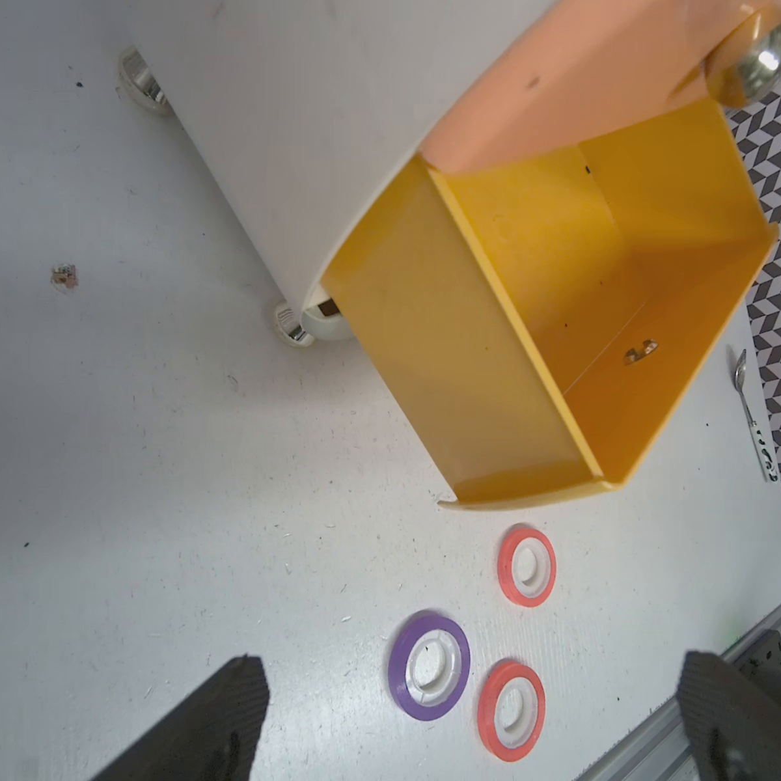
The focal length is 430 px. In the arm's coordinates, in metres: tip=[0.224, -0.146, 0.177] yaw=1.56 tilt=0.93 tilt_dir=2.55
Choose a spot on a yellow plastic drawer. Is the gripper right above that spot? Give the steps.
Yellow plastic drawer: at (519, 402)
Going straight down, the gripper lands at: (258, 594)
Error right in the picture ≈ 0.022 m
Error up in the picture ≈ 0.058 m
Picture right, in the arm's axes = (cos(yaw), sin(yaw)) = (cos(1.56), sin(1.56)) = (0.011, 1.000)
Picture up, in the arm's axes = (-sin(yaw), cos(yaw)) = (-1.000, 0.011)
Move = error right · picture right + error up · picture up = 0.022 · (0.011, 1.000) + 0.058 · (-1.000, 0.011) = (-0.058, 0.023) m
Target = tip + move = (0.224, -0.146) + (-0.058, 0.023) = (0.166, -0.123) m
Length of the move = √((-0.058)² + 0.023²) = 0.062 m
Lined up (within 0.02 m)? 0.062 ≥ 0.02, so no
